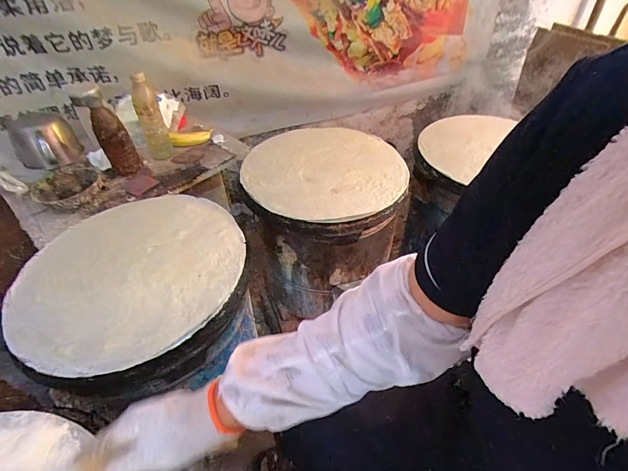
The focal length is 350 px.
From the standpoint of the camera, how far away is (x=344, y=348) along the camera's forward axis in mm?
359

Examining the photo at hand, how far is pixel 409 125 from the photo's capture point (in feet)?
5.217

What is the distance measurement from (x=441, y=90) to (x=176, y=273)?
1432mm

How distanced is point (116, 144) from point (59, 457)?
0.680 m

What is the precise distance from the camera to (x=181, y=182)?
0.911 meters

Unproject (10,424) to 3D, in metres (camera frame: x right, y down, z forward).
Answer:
(-0.379, 0.236, 0.436)

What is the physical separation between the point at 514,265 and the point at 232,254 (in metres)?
0.490

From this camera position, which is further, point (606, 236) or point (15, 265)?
point (15, 265)

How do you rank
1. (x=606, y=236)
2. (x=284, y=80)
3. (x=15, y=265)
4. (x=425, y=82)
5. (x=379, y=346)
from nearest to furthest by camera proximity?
(x=606, y=236), (x=379, y=346), (x=15, y=265), (x=284, y=80), (x=425, y=82)

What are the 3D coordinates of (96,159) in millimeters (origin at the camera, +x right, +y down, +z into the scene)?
(-583, -203, 937)

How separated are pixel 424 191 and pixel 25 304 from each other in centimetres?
88.2

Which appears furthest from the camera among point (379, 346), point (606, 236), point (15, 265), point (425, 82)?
point (425, 82)

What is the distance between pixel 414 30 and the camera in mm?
1362

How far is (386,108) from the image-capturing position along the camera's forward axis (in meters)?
1.483

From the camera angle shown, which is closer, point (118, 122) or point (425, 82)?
point (118, 122)

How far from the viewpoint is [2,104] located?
3.630 ft

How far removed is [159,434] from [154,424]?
15mm

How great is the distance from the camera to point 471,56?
1520 mm

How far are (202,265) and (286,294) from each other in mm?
383

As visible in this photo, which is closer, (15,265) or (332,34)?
(15,265)

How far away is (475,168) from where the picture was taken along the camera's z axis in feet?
2.739

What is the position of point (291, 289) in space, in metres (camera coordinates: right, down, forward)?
(-0.061, 0.144, 0.927)

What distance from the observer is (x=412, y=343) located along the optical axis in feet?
1.152
